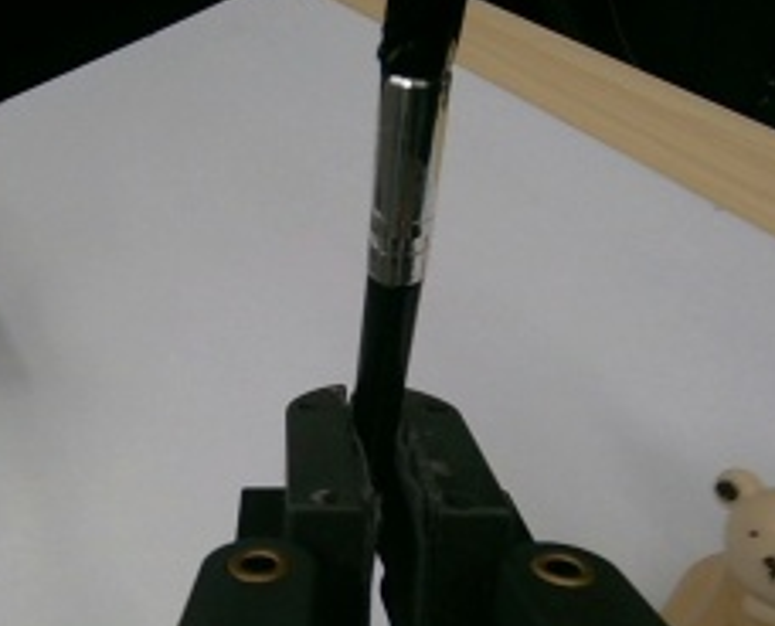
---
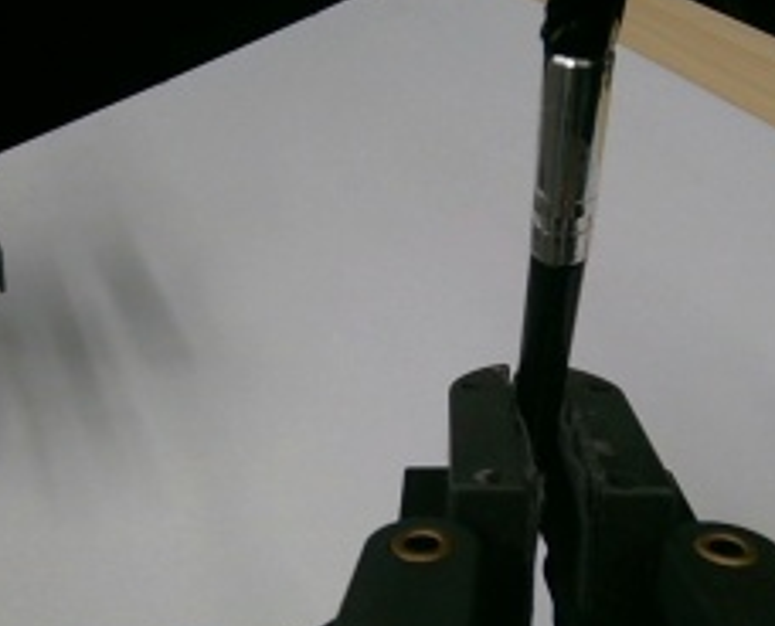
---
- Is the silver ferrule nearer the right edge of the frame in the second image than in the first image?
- yes
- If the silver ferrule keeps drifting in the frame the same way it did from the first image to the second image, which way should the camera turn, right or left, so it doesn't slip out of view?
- right
